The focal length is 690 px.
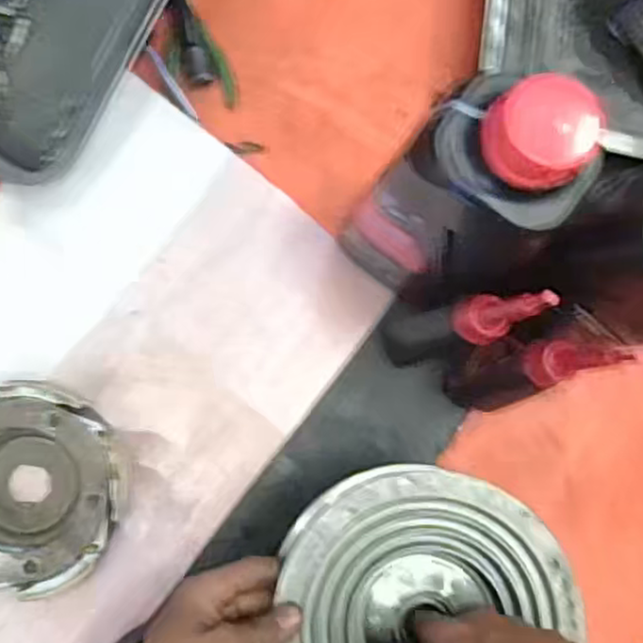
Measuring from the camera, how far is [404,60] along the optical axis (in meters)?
0.556

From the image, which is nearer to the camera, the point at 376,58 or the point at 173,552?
the point at 173,552

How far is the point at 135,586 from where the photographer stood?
0.473 m

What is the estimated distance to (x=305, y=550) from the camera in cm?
40.5

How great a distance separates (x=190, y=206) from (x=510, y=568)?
320 millimetres

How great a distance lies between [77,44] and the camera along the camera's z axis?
1.594 ft

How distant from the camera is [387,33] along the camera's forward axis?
0.559 m

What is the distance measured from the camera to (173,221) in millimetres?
498

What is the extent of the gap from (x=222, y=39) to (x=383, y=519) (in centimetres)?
38.4

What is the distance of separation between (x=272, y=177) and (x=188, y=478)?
0.771 feet

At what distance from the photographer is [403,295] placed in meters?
0.521

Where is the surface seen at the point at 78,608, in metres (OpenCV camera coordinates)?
(-0.173, 0.202, 0.462)

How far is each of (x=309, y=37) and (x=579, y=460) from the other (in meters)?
0.388

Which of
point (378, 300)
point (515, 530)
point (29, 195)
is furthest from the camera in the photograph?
point (378, 300)

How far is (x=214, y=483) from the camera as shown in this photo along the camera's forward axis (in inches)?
19.31

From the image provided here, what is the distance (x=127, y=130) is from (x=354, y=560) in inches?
13.17

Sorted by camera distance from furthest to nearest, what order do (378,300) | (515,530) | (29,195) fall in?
(378,300) > (29,195) > (515,530)

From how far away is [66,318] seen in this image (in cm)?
47.4

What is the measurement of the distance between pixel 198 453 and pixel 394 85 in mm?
320

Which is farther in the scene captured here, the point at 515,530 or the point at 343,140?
the point at 343,140

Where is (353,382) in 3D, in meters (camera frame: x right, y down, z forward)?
(0.019, 0.045, 0.516)

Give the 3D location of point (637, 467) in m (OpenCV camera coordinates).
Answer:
(0.232, 0.110, 0.554)

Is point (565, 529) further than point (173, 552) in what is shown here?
Yes
